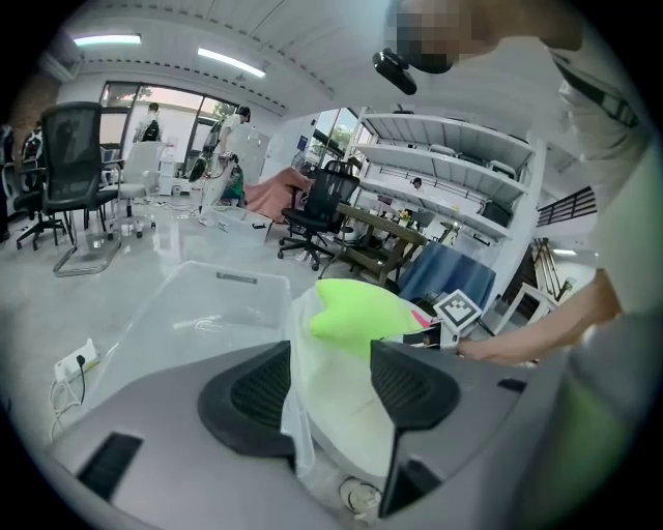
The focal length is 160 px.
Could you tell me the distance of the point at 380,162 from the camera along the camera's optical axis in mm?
1970

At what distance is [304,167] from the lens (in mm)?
4654

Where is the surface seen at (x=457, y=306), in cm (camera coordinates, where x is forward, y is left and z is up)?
(22.5, -22.6, -8.0)

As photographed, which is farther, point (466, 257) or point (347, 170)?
point (347, 170)

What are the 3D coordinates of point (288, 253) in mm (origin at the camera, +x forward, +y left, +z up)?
(1676, 449, 95)

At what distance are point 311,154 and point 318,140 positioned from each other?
77.0 centimetres

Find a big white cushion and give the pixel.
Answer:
[346,410]

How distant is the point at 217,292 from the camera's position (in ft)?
1.859

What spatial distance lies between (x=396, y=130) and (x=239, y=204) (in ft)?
10.379

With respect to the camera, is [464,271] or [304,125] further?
[304,125]

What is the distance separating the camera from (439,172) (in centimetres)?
144.3

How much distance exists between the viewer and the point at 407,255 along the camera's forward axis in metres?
1.290

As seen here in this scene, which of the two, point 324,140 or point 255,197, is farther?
point 324,140

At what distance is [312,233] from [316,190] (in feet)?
1.709

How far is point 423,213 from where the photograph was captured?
1863 mm

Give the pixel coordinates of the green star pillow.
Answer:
[357,311]

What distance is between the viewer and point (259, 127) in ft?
10.305

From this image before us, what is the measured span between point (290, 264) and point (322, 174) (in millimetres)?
1123

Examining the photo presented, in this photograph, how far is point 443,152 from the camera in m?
1.238
